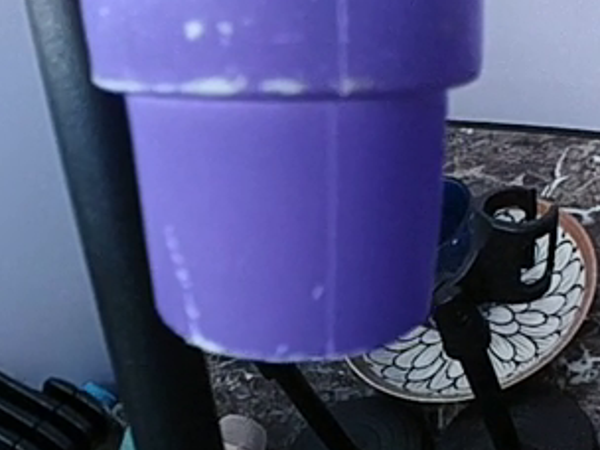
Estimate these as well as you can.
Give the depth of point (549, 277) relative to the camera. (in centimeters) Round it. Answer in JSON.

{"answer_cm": 31}

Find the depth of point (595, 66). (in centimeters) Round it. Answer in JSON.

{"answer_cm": 59}

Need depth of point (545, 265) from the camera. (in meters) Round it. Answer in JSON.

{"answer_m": 0.31}

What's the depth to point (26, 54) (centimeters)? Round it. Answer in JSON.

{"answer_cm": 60}

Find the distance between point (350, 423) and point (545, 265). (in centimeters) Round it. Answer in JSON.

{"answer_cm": 22}

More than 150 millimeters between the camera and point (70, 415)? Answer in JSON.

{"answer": false}

